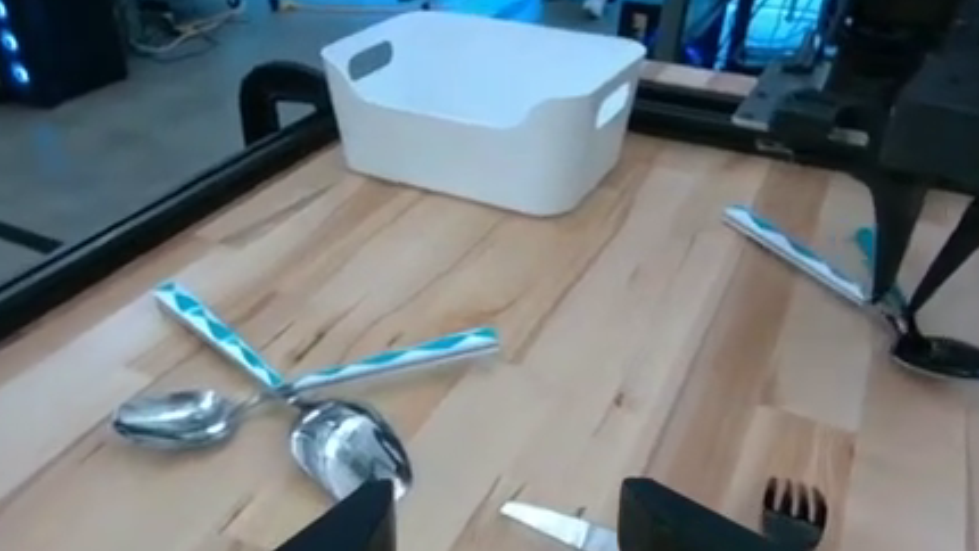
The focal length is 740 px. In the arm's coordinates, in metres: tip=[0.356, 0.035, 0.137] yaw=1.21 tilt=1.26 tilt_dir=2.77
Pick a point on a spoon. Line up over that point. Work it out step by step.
Spoon: pixel (190, 420)
Spot straight below the gripper: below the picture
Gap right in the picture ~ -0.117 m
Gap up in the picture ~ 0.168 m
Picture right, in the arm's axes = (cos(yaw), sin(yaw)) = (cos(1.21), sin(1.21)) = (0.353, 0.936)
Picture up, in the arm's axes = (-sin(yaw), cos(yaw)) = (-0.936, 0.353)
Move = gap right * picture right + gap up * picture up = -0.117 * (0.353, 0.936) + 0.168 * (-0.936, 0.353) = (-0.199, -0.050) m
New position = tip + move = (0.356, 0.035) + (-0.199, -0.050) = (0.157, -0.015) m
Distance to move = sqrt((-0.199)**2 + (-0.050)**2) = 0.205 m
Lined up before the move (within 0.02 m)? 0.205 >= 0.02, so no
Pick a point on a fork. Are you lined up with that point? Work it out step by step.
Fork: pixel (795, 506)
Spot straight below the gripper: below the picture
Gap right in the picture ~ 0.128 m
Gap up in the picture ~ 0.120 m
Picture right, in the arm's axes = (cos(yaw), sin(yaw)) = (cos(1.21), sin(1.21)) = (0.353, 0.936)
Picture up, in the arm's axes = (-sin(yaw), cos(yaw)) = (-0.936, 0.353)
Move = gap right * picture right + gap up * picture up = 0.128 * (0.353, 0.936) + 0.120 * (-0.936, 0.353) = (-0.067, 0.162) m
New position = tip + move = (0.356, 0.035) + (-0.067, 0.162) = (0.289, 0.197) m
Distance to move = sqrt((-0.067)**2 + 0.162**2) = 0.175 m
Lined up (within 0.02 m)? 0.175 >= 0.02, so no
